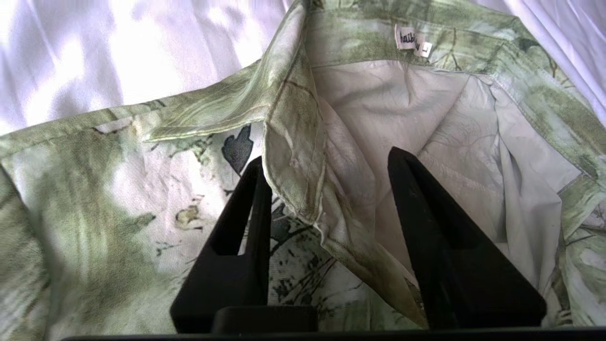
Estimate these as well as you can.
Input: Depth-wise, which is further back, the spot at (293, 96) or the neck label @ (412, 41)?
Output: the neck label @ (412, 41)
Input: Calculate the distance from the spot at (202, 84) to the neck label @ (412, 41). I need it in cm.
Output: 15.9 cm
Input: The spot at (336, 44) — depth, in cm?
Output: 19.5 cm
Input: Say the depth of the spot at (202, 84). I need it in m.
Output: 0.163 m
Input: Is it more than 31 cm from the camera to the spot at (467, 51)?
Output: no
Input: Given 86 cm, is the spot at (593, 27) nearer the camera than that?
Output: yes
